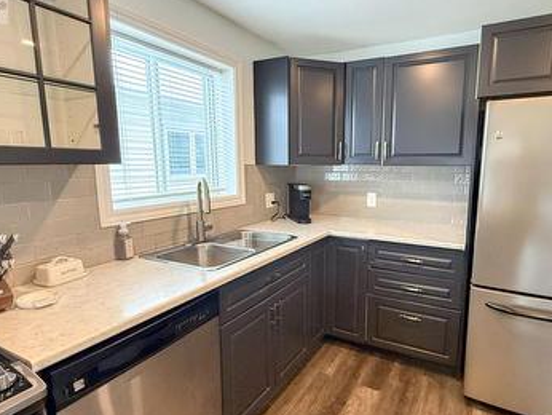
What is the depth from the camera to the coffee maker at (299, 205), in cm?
284.2
